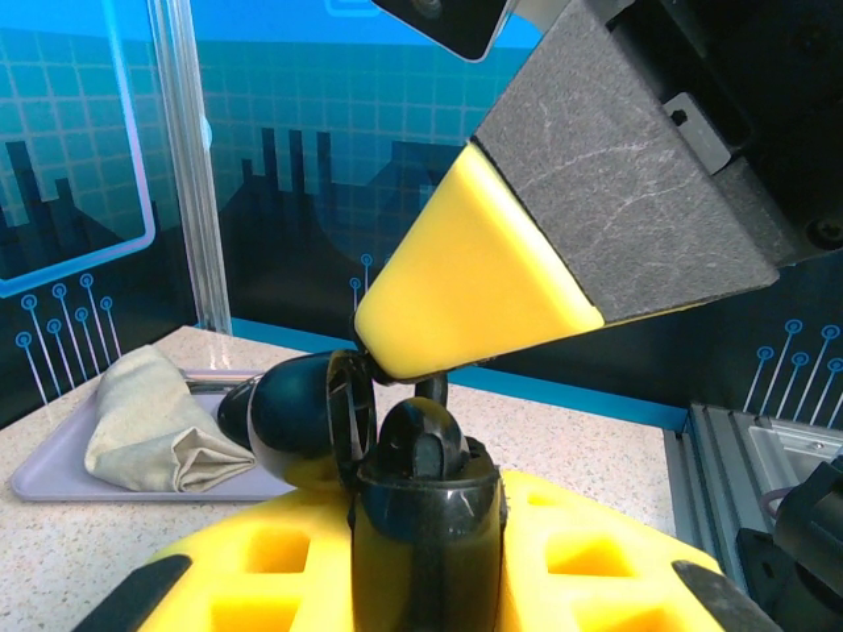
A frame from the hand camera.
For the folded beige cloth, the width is 13.0 centimetres.
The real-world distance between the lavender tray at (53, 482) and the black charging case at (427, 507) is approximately 57.4 centimetres.
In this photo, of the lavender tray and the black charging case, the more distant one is the lavender tray.
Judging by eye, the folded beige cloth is 52.8 centimetres from the camera.
